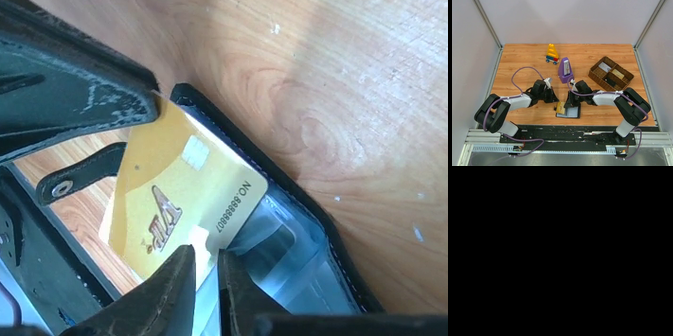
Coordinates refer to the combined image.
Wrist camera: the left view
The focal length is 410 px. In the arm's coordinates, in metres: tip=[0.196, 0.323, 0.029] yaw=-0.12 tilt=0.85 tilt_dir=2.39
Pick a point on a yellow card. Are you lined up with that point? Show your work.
Yellow card: at (185, 195)
Where the gripper would land if lowered vertically: (208, 254)
Error right in the picture ≈ -0.011 m
Error up in the picture ≈ 0.021 m
Picture right, in the arm's axes = (cos(yaw), sin(yaw)) = (cos(-0.12), sin(-0.12)) = (0.993, -0.120)
Picture up, in the arm's axes = (-sin(yaw), cos(yaw)) = (0.120, 0.993)
Move = error right × picture right + error up × picture up = -0.011 × (0.993, -0.120) + 0.021 × (0.120, 0.993) = (-0.008, 0.022) m
Goal = tip + move = (0.196, 0.323) + (-0.008, 0.022) = (0.188, 0.345) m
Distance to move = √((-0.008)² + 0.022²) = 0.023 m
Lined up (within 0.02 m)? 0.023 ≥ 0.02, so no
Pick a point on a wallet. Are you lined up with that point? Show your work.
Wallet: at (299, 239)
Where the gripper would land if lowered vertically: (208, 254)
Error right in the picture ≈ 0.034 m
Error up in the picture ≈ 0.017 m
Picture right, in the arm's axes = (cos(yaw), sin(yaw)) = (cos(-0.12), sin(-0.12)) = (0.993, -0.120)
Picture up, in the arm's axes = (-sin(yaw), cos(yaw)) = (0.120, 0.993)
Move = error right × picture right + error up × picture up = 0.034 × (0.993, -0.120) + 0.017 × (0.120, 0.993) = (0.036, 0.013) m
Goal = tip + move = (0.196, 0.323) + (0.036, 0.013) = (0.232, 0.336) m
Distance to move = √(0.036² + 0.013²) = 0.038 m
Lined up (within 0.02 m)? 0.038 ≥ 0.02, so no
